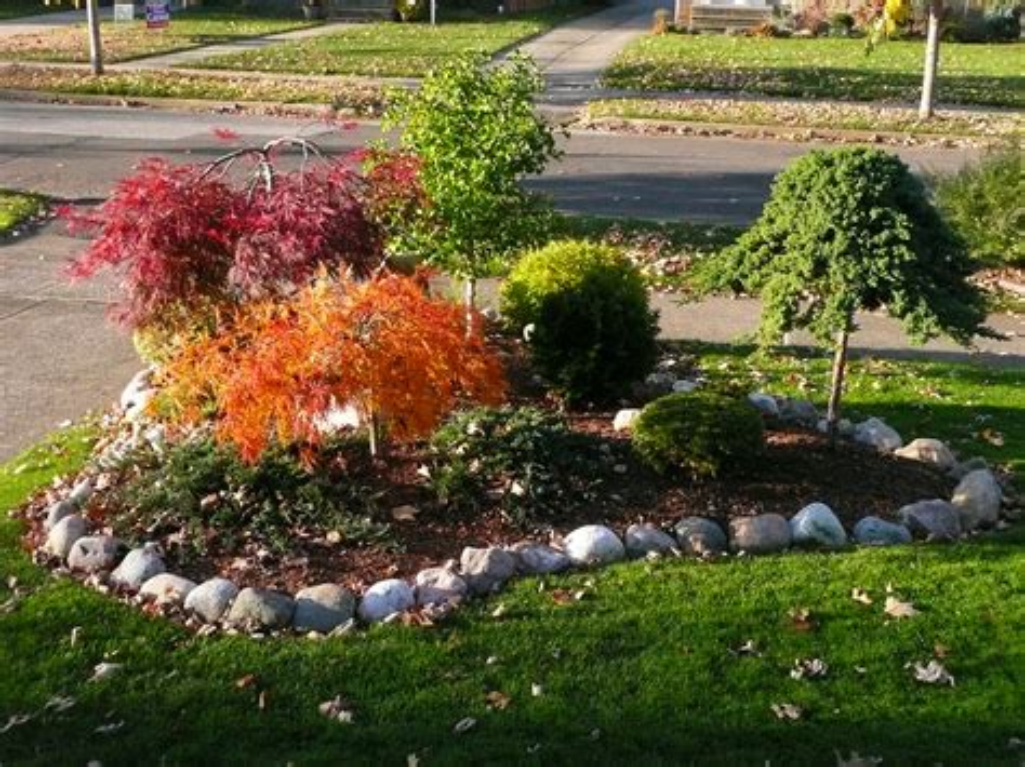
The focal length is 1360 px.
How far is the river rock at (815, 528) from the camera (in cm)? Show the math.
Edge pixels: (791, 530), (846, 531)
True span ~ 26.8 cm
Span in the image = sqrt((846 - 791)**2 + (531 - 530)**2) = 55 px
Distance = focal length * true span / span in the image = 1360 * 26.8 / 55 = 662.7 cm
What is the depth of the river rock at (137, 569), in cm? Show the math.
Edge pixels: (110, 582), (160, 546)
True span ~ 27.7 cm
Span in the image = sqrt((160 - 110)**2 + (582 - 546)**2) = 62 px
Distance = focal length * true span / span in the image = 1360 * 27.7 / 62 = 607.6 cm
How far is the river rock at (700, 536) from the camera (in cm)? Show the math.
Edge pixels: (675, 537), (727, 537)
True span ~ 24.7 cm
Span in the image = 727 - 675 = 52 px
Distance = focal length * true span / span in the image = 1360 * 24.7 / 52 = 646.0 cm
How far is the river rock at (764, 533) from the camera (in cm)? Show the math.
Edge pixels: (729, 535), (791, 531)
True span ~ 29.9 cm
Span in the image = sqrt((791 - 729)**2 + (535 - 531)**2) = 62 px
Distance = focal length * true span / span in the image = 1360 * 29.9 / 62 = 655.9 cm
